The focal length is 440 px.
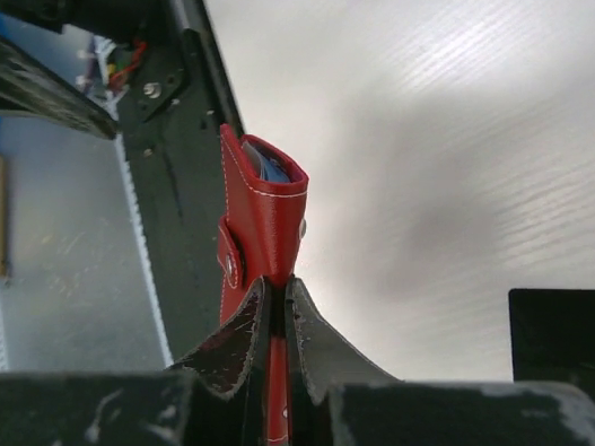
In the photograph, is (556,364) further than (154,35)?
No

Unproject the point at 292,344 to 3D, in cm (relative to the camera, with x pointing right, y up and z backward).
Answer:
(-0.1, -2.5, -9.0)

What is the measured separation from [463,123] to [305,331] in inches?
6.70

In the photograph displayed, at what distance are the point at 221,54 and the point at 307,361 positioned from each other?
31.0cm

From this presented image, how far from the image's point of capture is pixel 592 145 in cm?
19.1

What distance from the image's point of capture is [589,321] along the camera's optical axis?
189 mm

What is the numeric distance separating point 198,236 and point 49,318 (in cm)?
28.1

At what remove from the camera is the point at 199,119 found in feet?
1.151

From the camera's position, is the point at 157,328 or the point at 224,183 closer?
the point at 224,183

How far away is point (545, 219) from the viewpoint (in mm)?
201

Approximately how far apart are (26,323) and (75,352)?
0.430ft

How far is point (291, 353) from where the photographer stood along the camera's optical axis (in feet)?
0.282

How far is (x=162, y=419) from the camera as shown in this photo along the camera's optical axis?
0.031 metres

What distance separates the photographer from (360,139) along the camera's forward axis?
262 millimetres

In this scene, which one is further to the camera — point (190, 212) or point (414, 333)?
point (190, 212)

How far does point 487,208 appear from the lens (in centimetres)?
21.7

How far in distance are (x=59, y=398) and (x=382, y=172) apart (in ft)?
0.770

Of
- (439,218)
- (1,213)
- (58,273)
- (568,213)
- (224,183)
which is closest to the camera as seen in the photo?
(568,213)

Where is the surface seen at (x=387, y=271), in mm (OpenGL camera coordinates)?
(51, -27, -249)

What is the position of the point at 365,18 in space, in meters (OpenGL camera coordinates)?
(0.040, 0.121, -0.263)

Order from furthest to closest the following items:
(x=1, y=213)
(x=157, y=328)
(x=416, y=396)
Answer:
(x=1, y=213) > (x=157, y=328) > (x=416, y=396)

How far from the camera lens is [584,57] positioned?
0.194m

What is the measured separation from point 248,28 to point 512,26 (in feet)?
0.602
